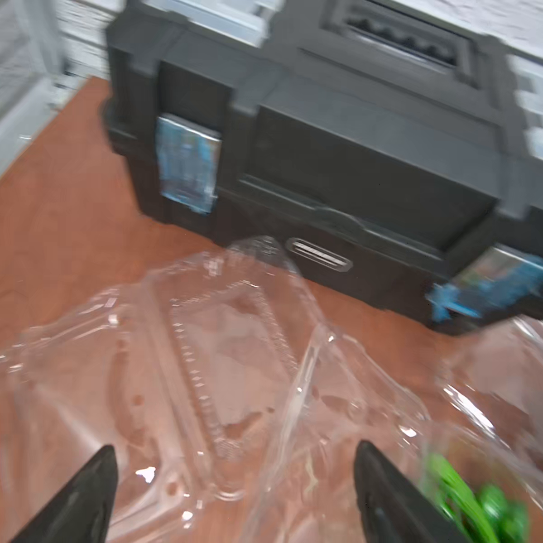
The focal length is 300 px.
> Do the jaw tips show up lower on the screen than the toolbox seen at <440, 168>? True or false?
True
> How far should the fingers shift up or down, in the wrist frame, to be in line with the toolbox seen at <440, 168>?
5.8 centimeters up
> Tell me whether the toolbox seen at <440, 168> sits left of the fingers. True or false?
False
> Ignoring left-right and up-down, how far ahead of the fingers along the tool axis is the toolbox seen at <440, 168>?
13.4 centimeters
